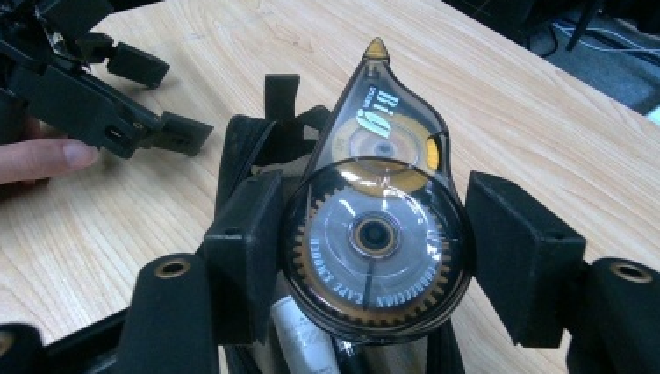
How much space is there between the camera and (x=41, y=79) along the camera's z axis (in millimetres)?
190

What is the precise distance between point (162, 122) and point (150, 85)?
10.4cm

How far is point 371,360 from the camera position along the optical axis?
18.3 cm

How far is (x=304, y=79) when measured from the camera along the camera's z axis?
338mm

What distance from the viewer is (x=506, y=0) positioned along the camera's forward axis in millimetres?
1300

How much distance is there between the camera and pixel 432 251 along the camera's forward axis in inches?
3.39

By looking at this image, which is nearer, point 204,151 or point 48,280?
point 48,280

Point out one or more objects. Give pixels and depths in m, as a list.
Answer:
- pen-like tube (308,350): 0.174 m

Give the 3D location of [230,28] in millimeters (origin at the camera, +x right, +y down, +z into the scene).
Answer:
(-99, -158, 380)

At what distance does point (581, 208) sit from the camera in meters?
0.268

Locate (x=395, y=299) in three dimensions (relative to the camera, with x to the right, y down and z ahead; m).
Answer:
(0.015, 0.025, 0.084)

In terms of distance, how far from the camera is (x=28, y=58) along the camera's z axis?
0.183 metres

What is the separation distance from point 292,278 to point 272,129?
0.138 metres

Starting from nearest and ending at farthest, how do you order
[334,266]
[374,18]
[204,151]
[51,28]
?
[334,266], [51,28], [204,151], [374,18]

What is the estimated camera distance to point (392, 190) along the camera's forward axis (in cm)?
8.9

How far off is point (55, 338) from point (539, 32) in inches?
72.58

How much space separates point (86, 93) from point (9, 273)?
10.9 cm

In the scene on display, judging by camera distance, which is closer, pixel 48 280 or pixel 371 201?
pixel 371 201
